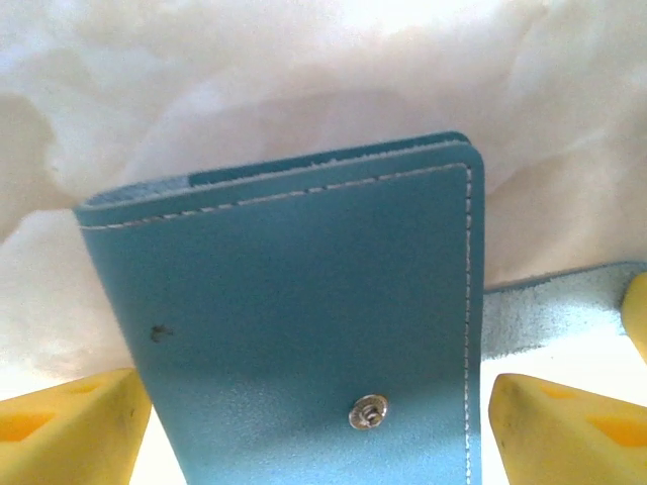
Q: Distance, the spot at pixel <153, 294> to the stud @ <366, 413>? I need it in m. Digits only.
A: 0.048
Q: Distance, the spot at pixel <233, 18> to the spot at pixel <413, 196>? I need it in m. Digits only.
A: 0.046
Q: Distance, the spot at pixel <437, 30> to the spot at pixel <447, 59>? I need it in m. Digits only.
A: 0.006
